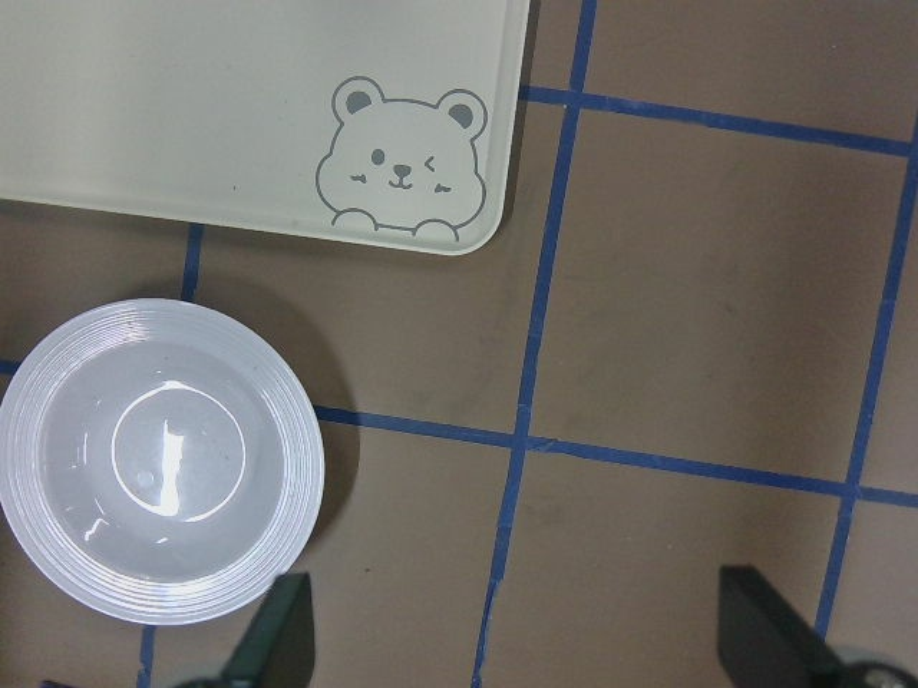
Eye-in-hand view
Is the white round plate at [164, 465] within a radius of 0.66m around the gripper fingertips?
a) Yes
b) No
a) Yes
From the tips of the fingers, how far forward along the approach axis is the tray at [346, 121]?
a) 0.200m
b) 0.308m
b) 0.308m
Which side of the fingers is the tray at [346, 121] on, and how far over?
a) right 0.093m
b) left 0.093m
b) left 0.093m
In the gripper's frame of reference, is the tray at [346, 121] up or down from the jaws' axis, and how much?
a) down 0.179m
b) up 0.179m
b) up 0.179m
